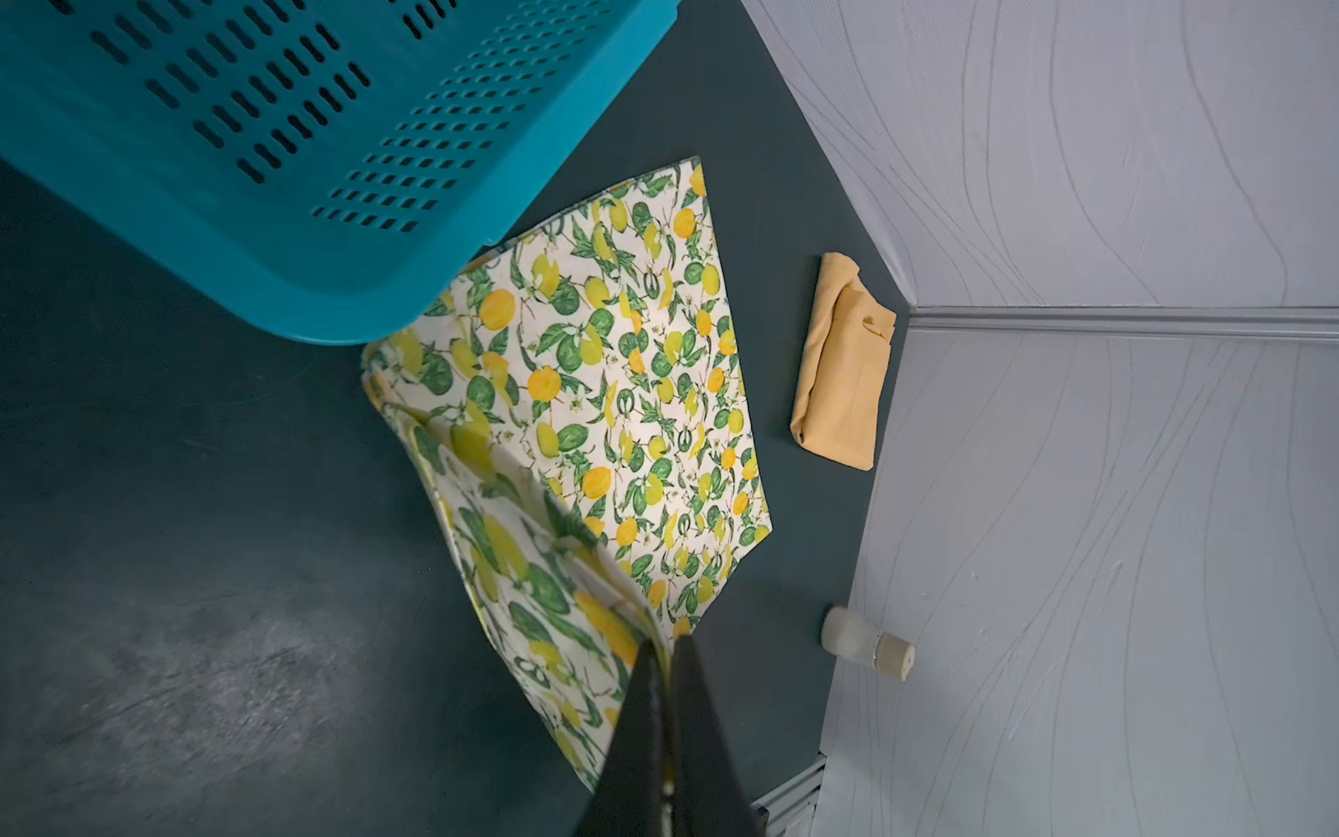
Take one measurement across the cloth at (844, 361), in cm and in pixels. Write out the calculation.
True size: about 22.5 cm
Opposite edges: (829, 458), (859, 268)
Apparent size = sqrt((859 - 829)^2 + (458 - 268)^2) = 192 px
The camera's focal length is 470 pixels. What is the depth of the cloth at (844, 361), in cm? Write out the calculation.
Distance = focal length * true size / apparent size = 470 * 22.5 / 192 = 55.1 cm
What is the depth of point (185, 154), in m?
0.169
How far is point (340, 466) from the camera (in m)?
0.226
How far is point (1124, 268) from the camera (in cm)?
57.3
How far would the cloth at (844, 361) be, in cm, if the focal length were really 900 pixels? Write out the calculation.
Distance = focal length * true size / apparent size = 900 * 22.5 / 192 = 105.5 cm
